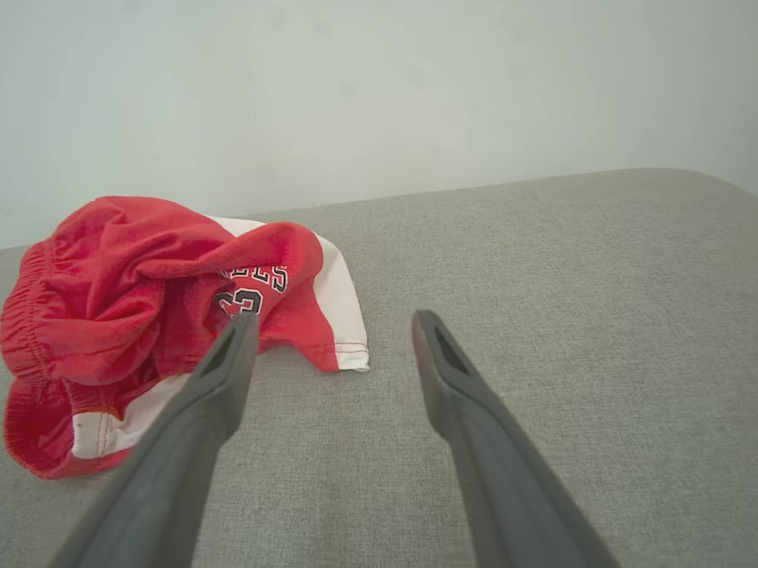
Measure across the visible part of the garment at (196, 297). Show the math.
Physical span ~ 19.5 cm
Opposite edges: (9, 369), (333, 246)
Apparent span = sqrt((333 - 9)**2 + (369 - 246)**2) = 347 px
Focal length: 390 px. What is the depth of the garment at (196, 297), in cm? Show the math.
Depth = focal length * physical span / apparent span = 390 * 19.5 / 347 = 21.9 cm
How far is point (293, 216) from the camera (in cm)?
45.0
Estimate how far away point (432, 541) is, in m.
0.173
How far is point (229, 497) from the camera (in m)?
0.203
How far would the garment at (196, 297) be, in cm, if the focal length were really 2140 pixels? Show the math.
Depth = focal length * physical span / apparent span = 2140 * 19.5 / 347 = 120.3 cm
